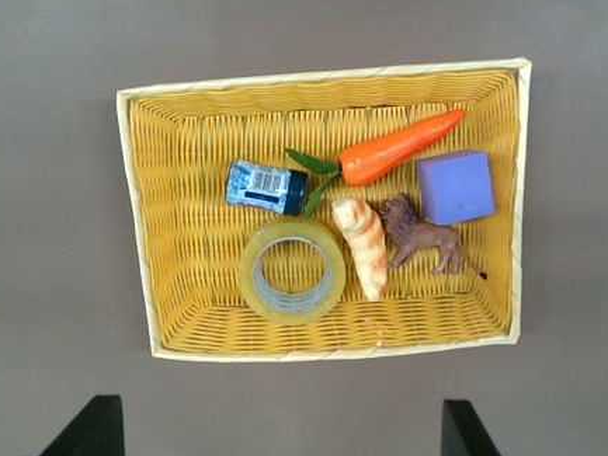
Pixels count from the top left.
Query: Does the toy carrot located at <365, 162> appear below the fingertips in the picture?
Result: No.
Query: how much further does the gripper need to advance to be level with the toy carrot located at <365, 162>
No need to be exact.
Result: Approx. 39 cm.
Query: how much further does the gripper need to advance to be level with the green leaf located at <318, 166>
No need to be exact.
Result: Approx. 41 cm.
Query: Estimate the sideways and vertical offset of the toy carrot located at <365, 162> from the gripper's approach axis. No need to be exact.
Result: 6 cm right; 7 cm up.
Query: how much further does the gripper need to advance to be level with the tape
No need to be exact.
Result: Approx. 40 cm.
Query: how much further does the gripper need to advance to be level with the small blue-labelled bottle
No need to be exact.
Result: Approx. 39 cm.
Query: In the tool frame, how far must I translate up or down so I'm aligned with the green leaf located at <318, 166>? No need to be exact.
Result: 6 cm up.
